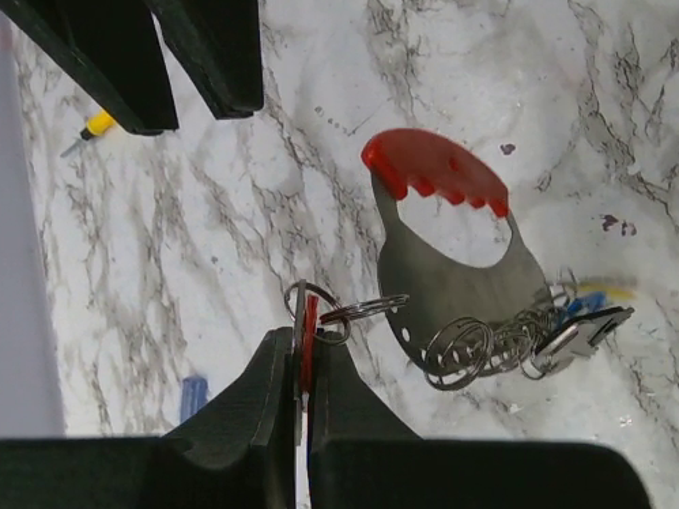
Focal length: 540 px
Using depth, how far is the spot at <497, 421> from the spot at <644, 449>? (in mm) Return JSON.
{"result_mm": 87}
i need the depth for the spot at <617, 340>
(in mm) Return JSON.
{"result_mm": 319}
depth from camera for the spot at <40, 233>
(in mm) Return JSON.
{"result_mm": 655}
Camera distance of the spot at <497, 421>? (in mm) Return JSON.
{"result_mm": 355}
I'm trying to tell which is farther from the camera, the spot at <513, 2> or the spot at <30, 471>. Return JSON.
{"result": "spot at <513, 2>"}
